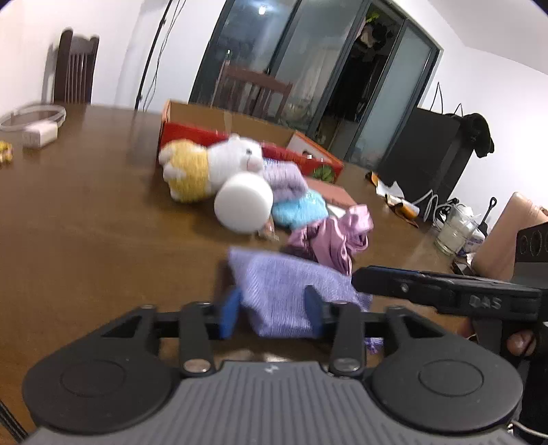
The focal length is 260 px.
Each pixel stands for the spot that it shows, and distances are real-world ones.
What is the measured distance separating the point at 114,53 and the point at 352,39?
6.402ft

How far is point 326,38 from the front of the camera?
69.08 inches

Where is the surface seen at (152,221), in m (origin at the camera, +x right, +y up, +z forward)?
(-0.121, 0.009, 0.240)

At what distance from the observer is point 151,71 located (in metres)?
1.421

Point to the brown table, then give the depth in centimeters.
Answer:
(86, 213), 20.6 centimeters

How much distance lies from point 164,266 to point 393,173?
814 millimetres

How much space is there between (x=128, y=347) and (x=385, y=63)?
2818mm

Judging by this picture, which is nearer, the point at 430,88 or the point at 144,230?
the point at 144,230

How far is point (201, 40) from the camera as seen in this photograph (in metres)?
1.435

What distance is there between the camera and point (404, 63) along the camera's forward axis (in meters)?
2.022

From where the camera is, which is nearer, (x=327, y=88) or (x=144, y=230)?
(x=144, y=230)

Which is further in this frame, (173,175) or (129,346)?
(173,175)

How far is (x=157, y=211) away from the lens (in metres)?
0.255

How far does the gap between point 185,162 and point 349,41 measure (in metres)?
2.373

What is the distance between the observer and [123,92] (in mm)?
1452

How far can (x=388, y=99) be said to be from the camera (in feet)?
7.392

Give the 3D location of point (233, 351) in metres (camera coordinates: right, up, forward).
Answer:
(-0.027, -0.082, 0.158)

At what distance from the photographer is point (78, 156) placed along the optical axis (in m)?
0.283
